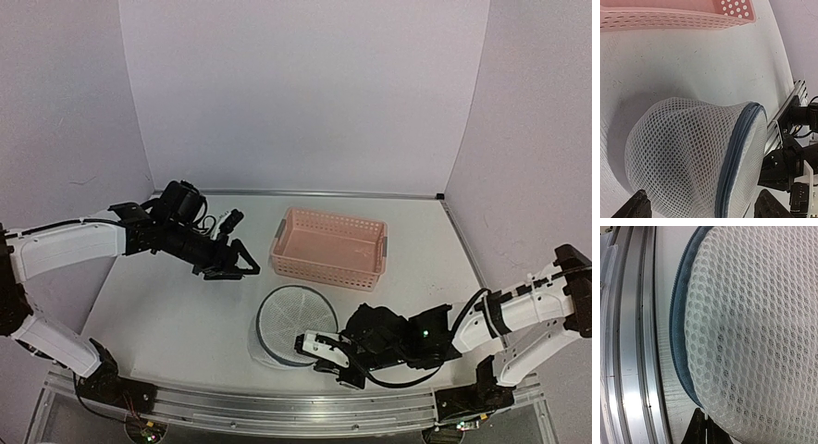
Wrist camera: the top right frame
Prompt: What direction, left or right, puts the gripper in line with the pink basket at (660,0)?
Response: left

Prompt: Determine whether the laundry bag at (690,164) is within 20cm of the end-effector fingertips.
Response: yes

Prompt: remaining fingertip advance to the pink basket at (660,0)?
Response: 26.3cm

